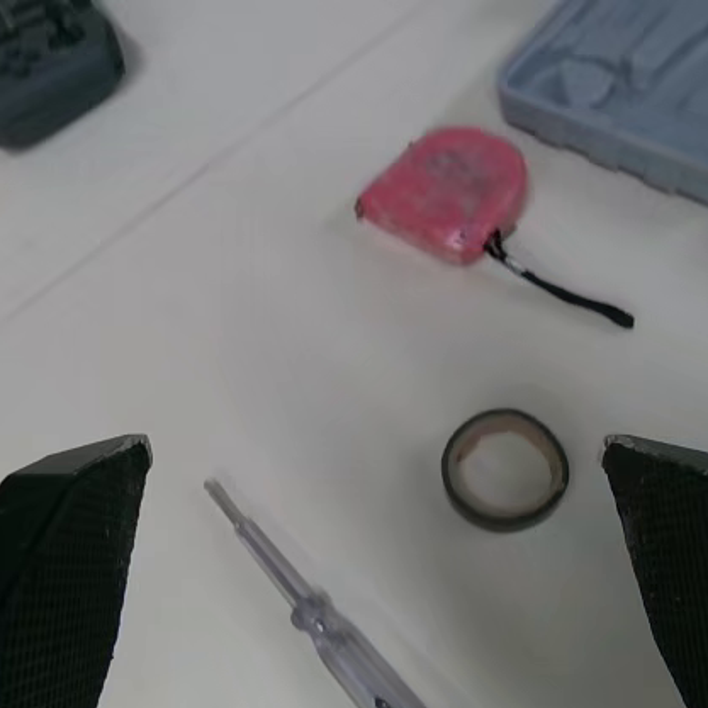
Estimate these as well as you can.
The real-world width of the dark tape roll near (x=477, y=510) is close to 0.04 metres.
